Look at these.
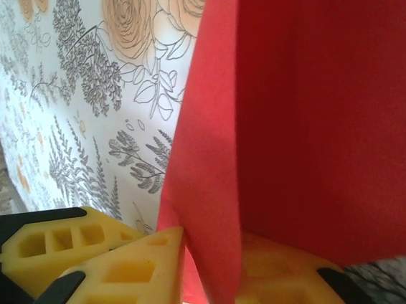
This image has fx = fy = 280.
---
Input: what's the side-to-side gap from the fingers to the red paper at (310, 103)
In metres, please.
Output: right by 0.023
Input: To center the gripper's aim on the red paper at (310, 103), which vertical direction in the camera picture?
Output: up
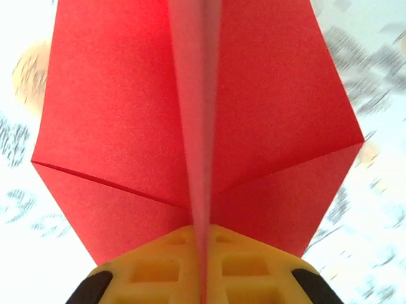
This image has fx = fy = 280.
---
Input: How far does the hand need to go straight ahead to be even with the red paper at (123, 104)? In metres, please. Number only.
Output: 0.050
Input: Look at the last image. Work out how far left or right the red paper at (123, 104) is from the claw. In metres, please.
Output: left by 0.034
